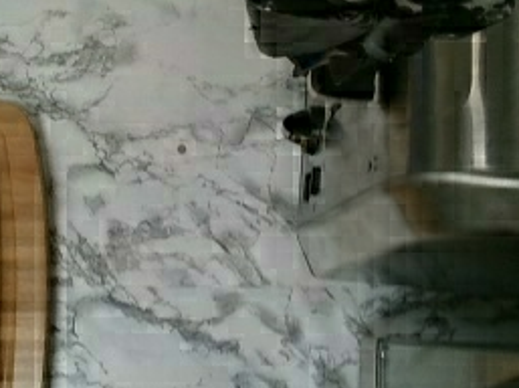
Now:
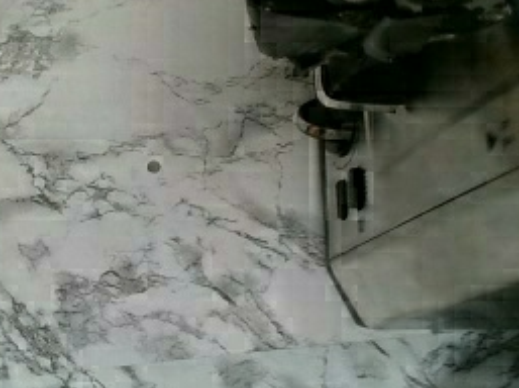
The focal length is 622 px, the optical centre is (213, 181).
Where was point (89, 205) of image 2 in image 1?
[134, 173]
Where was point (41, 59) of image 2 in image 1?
[107, 63]
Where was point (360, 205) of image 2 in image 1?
[314, 192]
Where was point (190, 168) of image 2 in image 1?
[208, 152]
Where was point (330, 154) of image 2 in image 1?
[304, 152]
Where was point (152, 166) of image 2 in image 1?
[180, 148]
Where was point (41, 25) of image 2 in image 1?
[109, 36]
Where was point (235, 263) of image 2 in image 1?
[233, 224]
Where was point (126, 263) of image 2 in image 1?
[156, 217]
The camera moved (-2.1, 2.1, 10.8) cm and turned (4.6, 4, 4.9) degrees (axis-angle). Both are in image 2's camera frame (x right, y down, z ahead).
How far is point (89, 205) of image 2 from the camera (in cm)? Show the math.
In image 1: (134, 173)
Lens distortion: small
With the camera's turn undone = (134, 173) rotated by (-4.6, -4, -4.9) degrees = (91, 232)
Parallax in y = 232 - 205 = 27 px
Pixels from centre = 232 - 181 = 51 px
Depth = (focal length * move down - pixels from centre * move ahead) / parallax = (622 * 2.1 - 51 * 10.8) / 27 = (1306.2 - 550.8) / 27 = 755.4 / 27 = 28.0 cm
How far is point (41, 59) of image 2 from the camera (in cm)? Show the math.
In image 1: (107, 63)
Lens distortion: small
With the camera's turn undone = (107, 63) rotated by (-4.6, -4, -4.9) degrees = (56, 124)
Parallax in y = 124 - 59 = 65 px
Pixels from centre = 124 - 181 = -57 px
Depth = (focal length * move down - pixels from centre * move ahead) / parallax = (622 * 2.1 - (-57) * 10.8) / 65 = (1306.2 - (-615.6)) / 65 = 1921.8 / 65 = 29.6 cm
